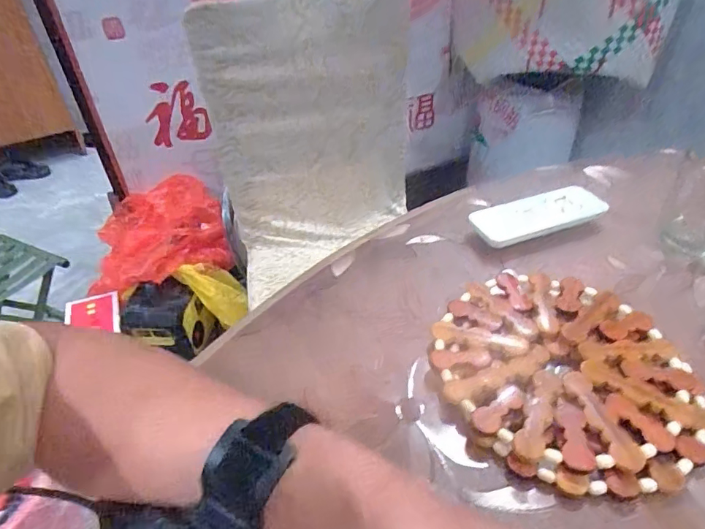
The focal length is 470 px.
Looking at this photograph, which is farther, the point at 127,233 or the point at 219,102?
the point at 127,233

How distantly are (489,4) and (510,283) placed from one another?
1025 mm

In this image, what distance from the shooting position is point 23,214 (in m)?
2.16

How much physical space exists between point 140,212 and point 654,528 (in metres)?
1.38

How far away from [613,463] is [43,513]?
0.92 metres

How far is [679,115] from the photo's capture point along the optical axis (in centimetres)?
134.9

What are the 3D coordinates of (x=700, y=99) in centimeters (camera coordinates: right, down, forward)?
(97.5, -46.2, 131.6)

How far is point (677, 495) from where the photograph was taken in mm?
257

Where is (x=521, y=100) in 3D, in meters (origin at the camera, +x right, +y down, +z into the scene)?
(0.470, -0.457, 1.311)

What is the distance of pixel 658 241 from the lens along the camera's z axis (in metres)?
0.43

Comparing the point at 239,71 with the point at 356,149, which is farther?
the point at 356,149

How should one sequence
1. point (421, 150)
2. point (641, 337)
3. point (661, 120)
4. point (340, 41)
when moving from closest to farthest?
point (641, 337)
point (340, 41)
point (661, 120)
point (421, 150)

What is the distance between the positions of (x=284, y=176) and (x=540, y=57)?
0.71 meters

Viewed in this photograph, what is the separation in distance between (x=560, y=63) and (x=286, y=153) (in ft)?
2.38

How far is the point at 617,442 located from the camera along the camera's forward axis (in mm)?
270

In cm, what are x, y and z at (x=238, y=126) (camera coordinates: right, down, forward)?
(-22.8, -27.5, 94.4)

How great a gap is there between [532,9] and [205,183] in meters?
0.96

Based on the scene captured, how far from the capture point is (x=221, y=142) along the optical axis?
0.97 metres

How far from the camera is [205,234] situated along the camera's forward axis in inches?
47.51

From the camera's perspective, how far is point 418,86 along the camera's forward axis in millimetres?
1470

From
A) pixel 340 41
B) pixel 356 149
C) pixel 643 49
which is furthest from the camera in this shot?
pixel 643 49

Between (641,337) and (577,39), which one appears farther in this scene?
(577,39)

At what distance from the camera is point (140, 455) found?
0.25 metres
